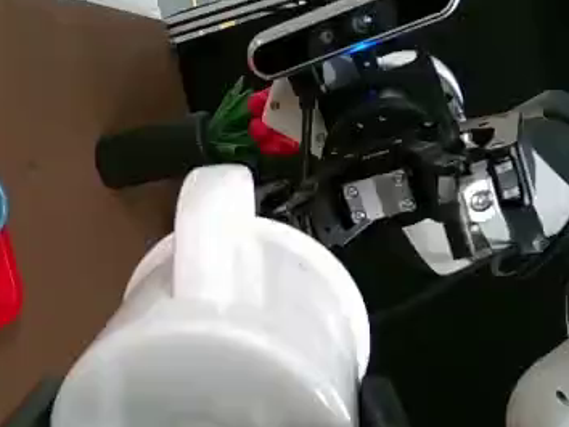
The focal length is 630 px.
Do you think the spot at (119, 73) or the spot at (317, 355) is closer to the camera?
=> the spot at (317, 355)
Do you think the spot at (293, 358) or the spot at (508, 47) is closer to the camera?
=> the spot at (293, 358)
Do you think the spot at (524, 387) or the spot at (463, 333) is closer to the camera?
=> the spot at (524, 387)
How far off is the spot at (161, 219) from whoever took this picture, in mm?
=> 1180 mm
What's the distance between the spot at (317, 355) and the spot at (508, 47), in mm?
=> 1195 mm
How much is the distance from the spot at (463, 333) to the spot at (119, 73), in mm?
=> 855 mm
